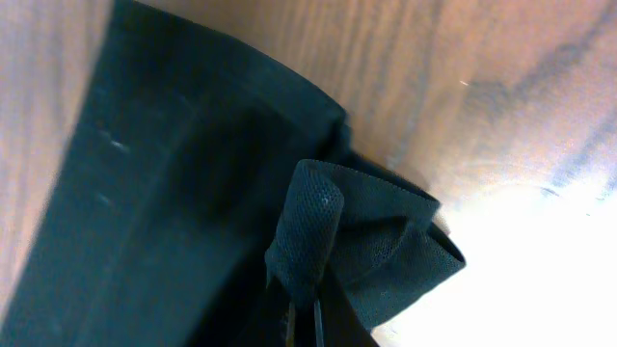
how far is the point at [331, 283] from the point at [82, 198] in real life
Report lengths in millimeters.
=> 181
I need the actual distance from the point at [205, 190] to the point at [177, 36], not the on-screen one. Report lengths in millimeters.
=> 82
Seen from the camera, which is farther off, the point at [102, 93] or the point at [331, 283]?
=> point at [102, 93]
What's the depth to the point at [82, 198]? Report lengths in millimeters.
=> 188
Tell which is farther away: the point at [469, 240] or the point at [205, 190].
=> point at [205, 190]
